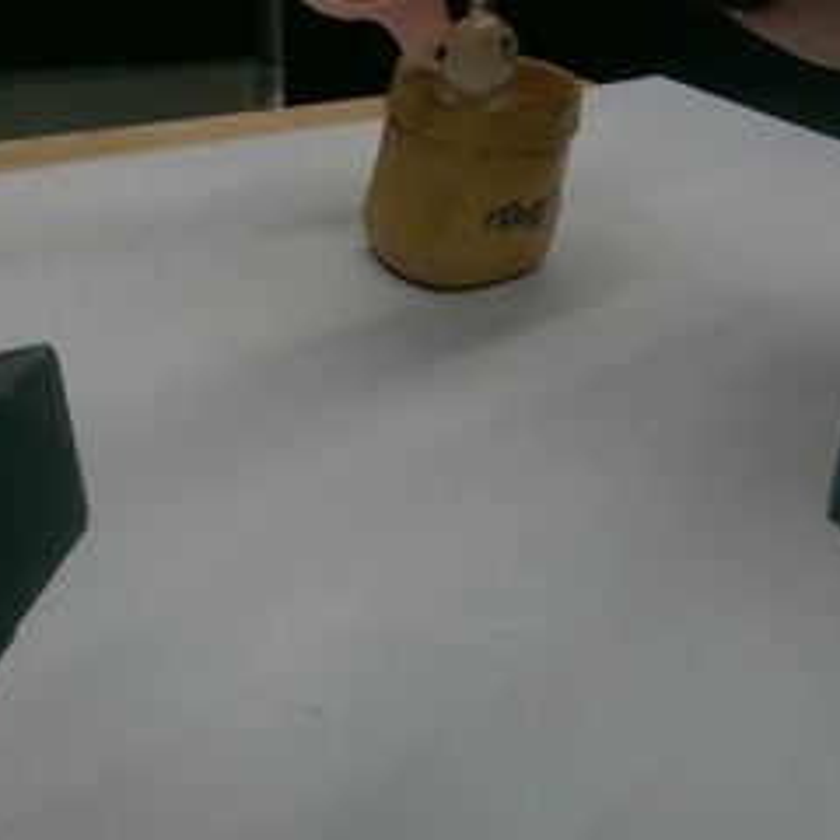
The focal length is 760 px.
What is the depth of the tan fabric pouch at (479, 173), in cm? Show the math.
True size ~ 7.3 cm
Edge pixels: (380, 150), (557, 191)
Apparent size = sqrt((557 - 380)**2 + (191 - 150)**2) = 182 px
Depth = focal length * true size / apparent size = 760 * 7.3 / 182 = 30.5 cm
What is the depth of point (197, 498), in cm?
20.6
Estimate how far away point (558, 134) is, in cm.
29.5
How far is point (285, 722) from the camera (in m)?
0.158
